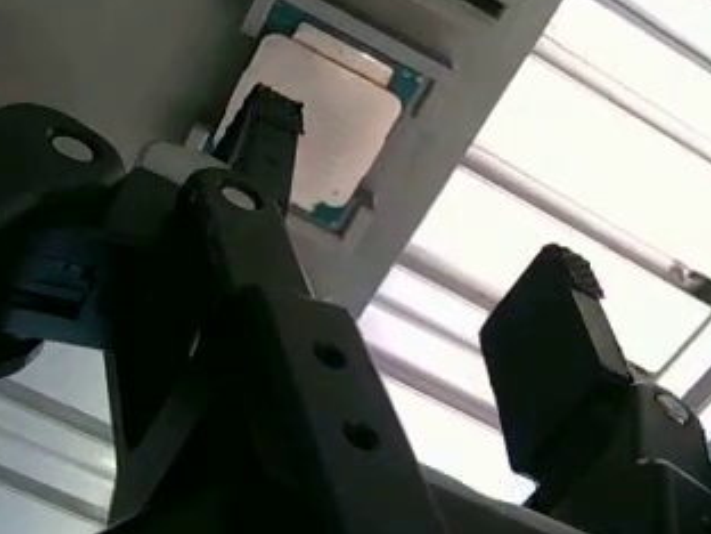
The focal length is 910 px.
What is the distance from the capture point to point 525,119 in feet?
0.89

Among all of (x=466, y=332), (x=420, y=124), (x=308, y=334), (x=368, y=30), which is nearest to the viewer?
(x=308, y=334)

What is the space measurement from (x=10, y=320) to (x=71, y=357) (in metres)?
0.22

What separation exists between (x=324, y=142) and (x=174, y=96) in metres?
0.05

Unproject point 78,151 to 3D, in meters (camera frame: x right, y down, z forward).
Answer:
(-0.034, -0.014, 0.109)

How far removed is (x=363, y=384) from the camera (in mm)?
88

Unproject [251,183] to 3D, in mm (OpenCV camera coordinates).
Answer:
(-14, -11, 122)

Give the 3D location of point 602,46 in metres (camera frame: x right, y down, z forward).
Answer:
(0.072, -0.064, 0.261)

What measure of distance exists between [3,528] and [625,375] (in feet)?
0.99

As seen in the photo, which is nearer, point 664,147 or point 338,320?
point 338,320

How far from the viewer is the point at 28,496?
347 mm

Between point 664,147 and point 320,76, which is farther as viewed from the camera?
point 664,147

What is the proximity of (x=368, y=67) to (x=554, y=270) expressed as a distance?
0.371 feet

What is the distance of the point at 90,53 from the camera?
256 mm

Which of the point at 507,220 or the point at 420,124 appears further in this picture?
the point at 507,220

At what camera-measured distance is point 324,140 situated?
25.2cm

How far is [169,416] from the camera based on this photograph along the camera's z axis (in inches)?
3.98

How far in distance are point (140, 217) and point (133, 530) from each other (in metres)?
0.05

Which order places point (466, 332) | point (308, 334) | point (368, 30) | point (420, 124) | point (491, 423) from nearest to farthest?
point (308, 334), point (368, 30), point (420, 124), point (466, 332), point (491, 423)

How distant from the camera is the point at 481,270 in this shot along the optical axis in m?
0.30

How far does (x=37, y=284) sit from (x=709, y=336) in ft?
0.85

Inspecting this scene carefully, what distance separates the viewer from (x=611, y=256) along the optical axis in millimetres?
294

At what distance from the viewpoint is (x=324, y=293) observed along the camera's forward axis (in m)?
0.29
